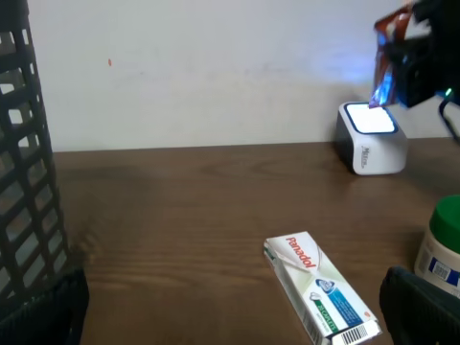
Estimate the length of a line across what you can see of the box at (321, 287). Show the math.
True span ≈ 5.2 cm
Opposite edges: (292, 303), (342, 276)
Apparent span = √((342 - 292)² + (303 - 276)²) = 57 px
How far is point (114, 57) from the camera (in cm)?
55.1
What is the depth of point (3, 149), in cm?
20.1
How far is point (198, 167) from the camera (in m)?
0.554
